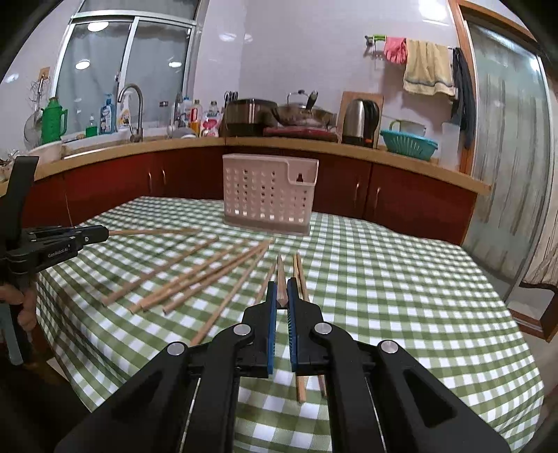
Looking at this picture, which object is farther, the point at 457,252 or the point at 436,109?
the point at 436,109

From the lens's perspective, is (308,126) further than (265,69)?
No

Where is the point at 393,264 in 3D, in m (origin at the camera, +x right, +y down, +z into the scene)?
(0.200, 0.052, 0.342)

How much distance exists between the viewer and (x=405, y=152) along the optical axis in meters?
0.792

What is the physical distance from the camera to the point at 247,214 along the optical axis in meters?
0.430

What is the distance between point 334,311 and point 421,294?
0.150 meters

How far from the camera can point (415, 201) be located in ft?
1.895

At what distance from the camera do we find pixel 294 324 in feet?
0.270

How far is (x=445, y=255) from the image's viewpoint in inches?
14.96

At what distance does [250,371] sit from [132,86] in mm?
1342

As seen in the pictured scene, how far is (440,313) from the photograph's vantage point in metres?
0.225

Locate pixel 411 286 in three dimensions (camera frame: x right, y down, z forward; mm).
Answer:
(203, 81, 282)

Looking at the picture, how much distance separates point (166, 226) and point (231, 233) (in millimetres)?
156

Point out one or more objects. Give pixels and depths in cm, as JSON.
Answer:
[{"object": "kitchen counter", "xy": [348, 148], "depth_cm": 64.5}]

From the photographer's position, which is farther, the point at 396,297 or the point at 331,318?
the point at 396,297

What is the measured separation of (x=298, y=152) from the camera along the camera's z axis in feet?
2.551

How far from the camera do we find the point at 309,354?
6.6cm

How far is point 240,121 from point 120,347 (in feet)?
3.780
